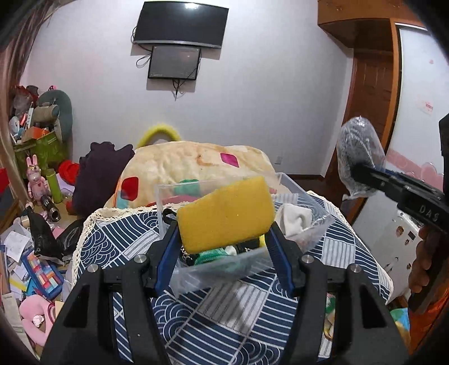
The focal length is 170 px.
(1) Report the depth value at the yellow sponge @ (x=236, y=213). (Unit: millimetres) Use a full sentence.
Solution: The yellow sponge @ (x=236, y=213) lies at roughly 99 mm from the camera.
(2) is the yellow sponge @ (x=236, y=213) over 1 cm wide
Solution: yes
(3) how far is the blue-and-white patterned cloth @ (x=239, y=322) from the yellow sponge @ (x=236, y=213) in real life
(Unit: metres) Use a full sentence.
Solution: The 3D distance between the yellow sponge @ (x=236, y=213) and the blue-and-white patterned cloth @ (x=239, y=322) comes to 0.169 m.
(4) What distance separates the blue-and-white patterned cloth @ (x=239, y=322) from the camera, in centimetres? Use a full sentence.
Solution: Relative to the camera, the blue-and-white patterned cloth @ (x=239, y=322) sits at a depth of 16.1 cm.
